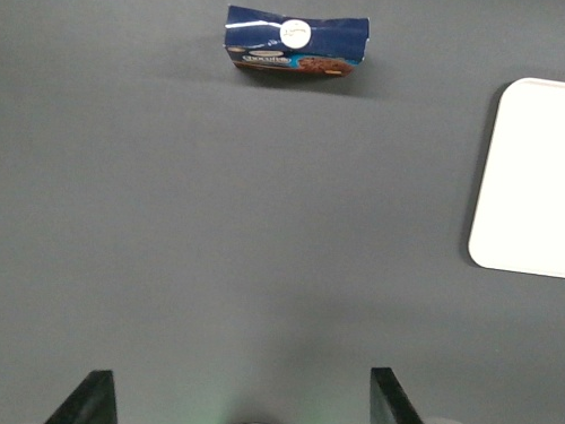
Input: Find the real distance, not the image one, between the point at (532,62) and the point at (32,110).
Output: Somewhere around 25.1 inches.
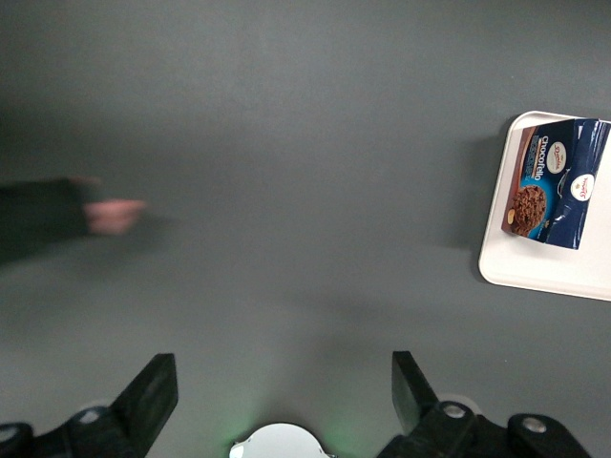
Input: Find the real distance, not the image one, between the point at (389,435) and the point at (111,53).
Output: Somewhere around 30.7 inches.
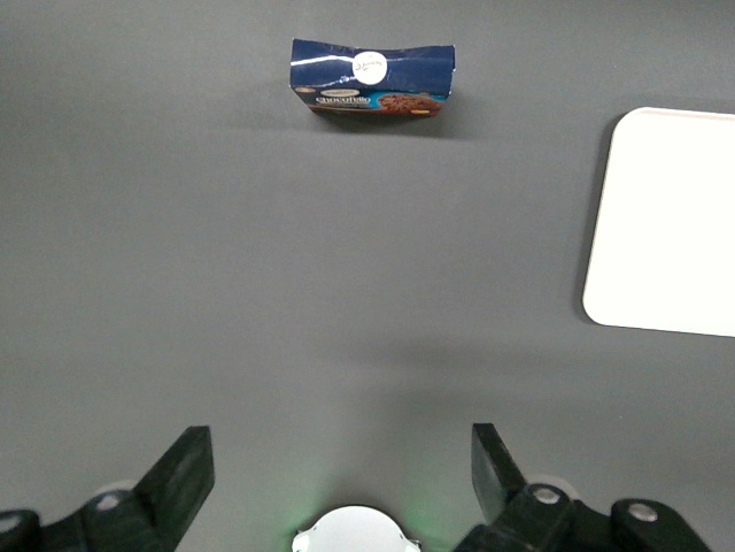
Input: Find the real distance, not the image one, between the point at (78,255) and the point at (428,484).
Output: Somewhere around 22.5 inches.
